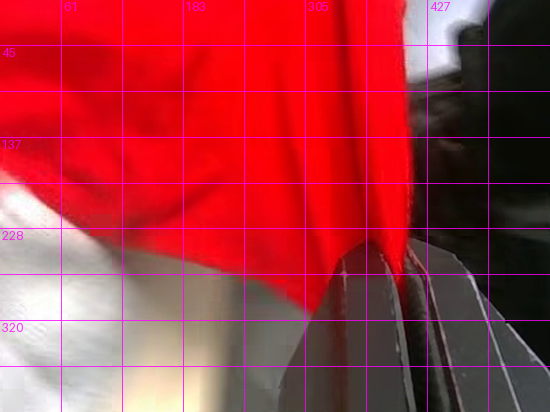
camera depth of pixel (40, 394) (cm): 15
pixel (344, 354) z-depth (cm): 6
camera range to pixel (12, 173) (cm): 16
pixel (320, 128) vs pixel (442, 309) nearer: pixel (442, 309)
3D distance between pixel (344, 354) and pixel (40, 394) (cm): 12
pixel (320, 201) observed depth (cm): 10
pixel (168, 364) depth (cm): 18
